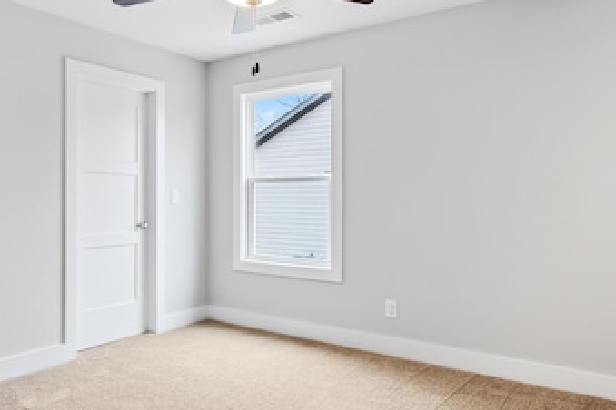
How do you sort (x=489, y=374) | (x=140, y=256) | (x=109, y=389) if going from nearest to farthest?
(x=109, y=389) < (x=489, y=374) < (x=140, y=256)

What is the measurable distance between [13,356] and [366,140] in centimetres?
289

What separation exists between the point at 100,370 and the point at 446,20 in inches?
131

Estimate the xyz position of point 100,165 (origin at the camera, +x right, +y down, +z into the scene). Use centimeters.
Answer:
(-164, -31, 399)

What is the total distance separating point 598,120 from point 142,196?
3259mm

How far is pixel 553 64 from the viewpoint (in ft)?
11.4

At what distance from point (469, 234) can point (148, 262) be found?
2.52 m

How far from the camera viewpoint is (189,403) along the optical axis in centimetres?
293

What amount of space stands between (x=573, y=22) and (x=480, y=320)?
1905 millimetres

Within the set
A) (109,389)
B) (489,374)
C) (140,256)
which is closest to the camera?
(109,389)

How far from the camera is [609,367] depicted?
11.0ft

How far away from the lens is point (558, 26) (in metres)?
3.44

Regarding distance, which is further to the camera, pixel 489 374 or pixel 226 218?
pixel 226 218

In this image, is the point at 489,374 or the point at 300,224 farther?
the point at 300,224

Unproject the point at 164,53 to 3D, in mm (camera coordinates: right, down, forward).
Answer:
(-1245, -1307, 4421)

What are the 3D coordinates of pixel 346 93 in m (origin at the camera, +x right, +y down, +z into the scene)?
(0.27, -0.86, 4.17)

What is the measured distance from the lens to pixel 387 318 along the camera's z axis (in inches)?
159

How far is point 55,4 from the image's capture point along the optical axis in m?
3.27

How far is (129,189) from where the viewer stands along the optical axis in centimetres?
427

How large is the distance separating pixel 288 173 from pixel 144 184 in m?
1.24

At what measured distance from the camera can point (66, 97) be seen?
352cm

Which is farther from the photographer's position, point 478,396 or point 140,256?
point 140,256

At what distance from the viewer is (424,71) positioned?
12.7 ft
